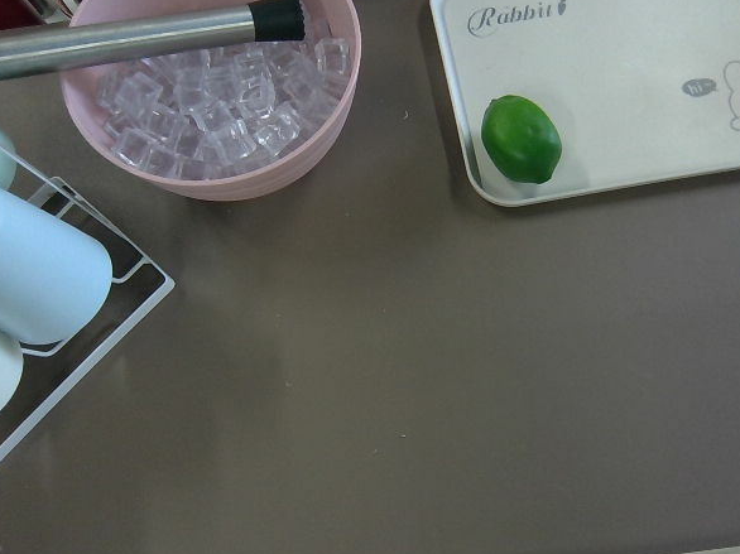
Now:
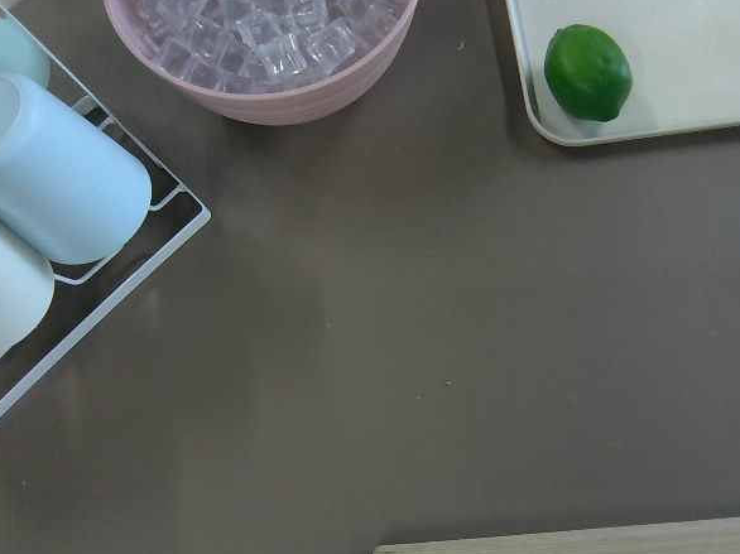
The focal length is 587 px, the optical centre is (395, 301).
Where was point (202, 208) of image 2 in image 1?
[166, 278]
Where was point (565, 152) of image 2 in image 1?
[505, 211]
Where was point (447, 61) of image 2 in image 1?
[393, 130]
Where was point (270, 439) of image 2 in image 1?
[235, 497]
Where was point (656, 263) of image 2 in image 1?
[593, 313]
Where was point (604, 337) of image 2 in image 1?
[547, 386]
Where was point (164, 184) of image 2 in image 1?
[128, 257]
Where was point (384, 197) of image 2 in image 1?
[337, 260]
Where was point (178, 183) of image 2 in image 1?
[142, 256]
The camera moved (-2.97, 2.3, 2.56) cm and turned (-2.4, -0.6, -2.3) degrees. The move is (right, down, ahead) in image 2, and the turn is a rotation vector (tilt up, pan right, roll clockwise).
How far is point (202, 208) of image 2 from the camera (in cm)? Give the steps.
Match in image 1: (166, 278)
Lens distortion: small
Corrected for the turn = (166, 278) rotated by (2.4, 0.6, 2.3) degrees = (174, 244)
Disparity in y = 244 - 208 = 36 px
Pixels from centre = 244 - 301 = -57 px
Depth = (focal length · move down - pixels from centre · move ahead) / disparity = (587 · 2.3 - (-57) · 2.56) / 36 = (1350.1 - (-145.92)) / 36 = 1496.02 / 36 = 41.6 cm
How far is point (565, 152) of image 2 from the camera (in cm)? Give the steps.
Match in image 1: (505, 211)
Lens distortion: small
Corrected for the turn = (505, 211) rotated by (2.4, 0.6, 2.3) degrees = (516, 190)
Disparity in x = 516 - 565 = -49 px
Pixels from centre = 516 - 395 = 121 px
Depth = (focal length · move right - pixels from centre · move ahead) / disparity = (587 · (-2.97) - 121 · 2.56) / (-49) = (-1743.39 - 309.76) / (-49) = -2053.15 / (-49) = 41.9 cm
